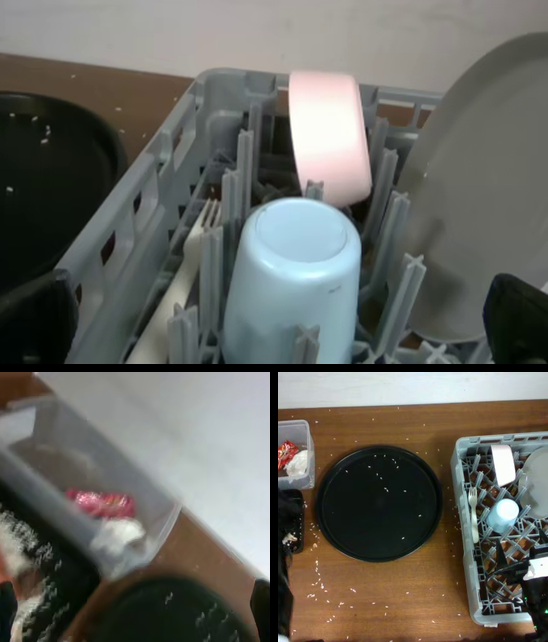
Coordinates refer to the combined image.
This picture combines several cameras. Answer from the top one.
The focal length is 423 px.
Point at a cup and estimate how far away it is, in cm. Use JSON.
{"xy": [292, 284], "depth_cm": 18.3}
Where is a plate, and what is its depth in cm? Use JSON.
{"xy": [525, 181], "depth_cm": 23.6}
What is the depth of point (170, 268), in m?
0.296
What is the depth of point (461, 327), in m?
0.226
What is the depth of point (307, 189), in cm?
26.4
